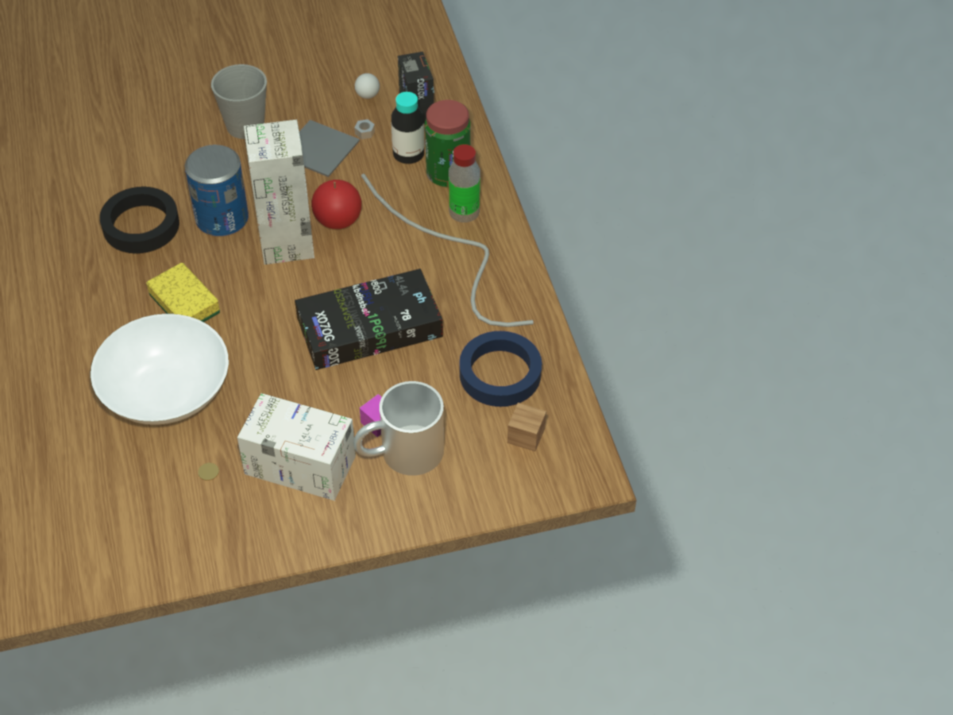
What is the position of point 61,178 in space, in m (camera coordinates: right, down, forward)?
(-0.592, -0.255, 2.157)

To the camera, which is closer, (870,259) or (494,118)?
(870,259)

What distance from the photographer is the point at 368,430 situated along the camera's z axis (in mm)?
1791

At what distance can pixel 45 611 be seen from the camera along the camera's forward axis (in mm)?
1722

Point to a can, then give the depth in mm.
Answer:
(217,190), 2014 mm

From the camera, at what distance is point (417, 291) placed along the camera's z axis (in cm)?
197.8

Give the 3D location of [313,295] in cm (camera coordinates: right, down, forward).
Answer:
(-21.3, -8.0, 197.2)

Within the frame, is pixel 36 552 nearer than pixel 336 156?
Yes

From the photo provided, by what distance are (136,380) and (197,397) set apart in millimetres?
86

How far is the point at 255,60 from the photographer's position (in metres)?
2.319

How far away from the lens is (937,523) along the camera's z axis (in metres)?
2.759

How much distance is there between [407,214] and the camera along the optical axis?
2.118 metres

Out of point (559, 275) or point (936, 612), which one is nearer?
point (936, 612)

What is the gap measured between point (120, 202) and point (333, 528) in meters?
0.610

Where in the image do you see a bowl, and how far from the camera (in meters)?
[160, 369], 1.937 meters

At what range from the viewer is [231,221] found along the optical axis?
81.38 inches

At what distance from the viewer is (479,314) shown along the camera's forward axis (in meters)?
1.997

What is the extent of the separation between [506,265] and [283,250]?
0.992 ft

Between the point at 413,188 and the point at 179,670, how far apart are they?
96.8 cm
